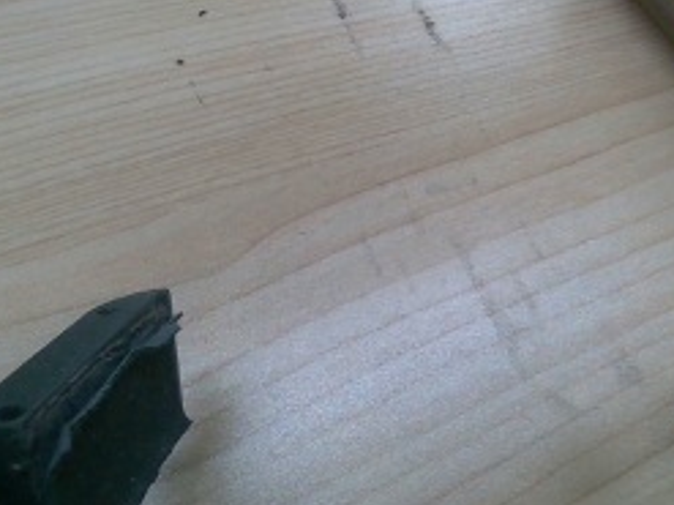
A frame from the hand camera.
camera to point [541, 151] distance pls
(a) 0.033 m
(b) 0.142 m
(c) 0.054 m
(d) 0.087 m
b
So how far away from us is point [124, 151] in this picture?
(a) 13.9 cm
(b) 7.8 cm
a
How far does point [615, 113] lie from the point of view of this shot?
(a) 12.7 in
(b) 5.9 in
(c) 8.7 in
b
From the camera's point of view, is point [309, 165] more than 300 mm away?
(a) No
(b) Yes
a
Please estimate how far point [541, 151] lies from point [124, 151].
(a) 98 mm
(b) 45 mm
a
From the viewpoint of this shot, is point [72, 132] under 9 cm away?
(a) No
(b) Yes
a
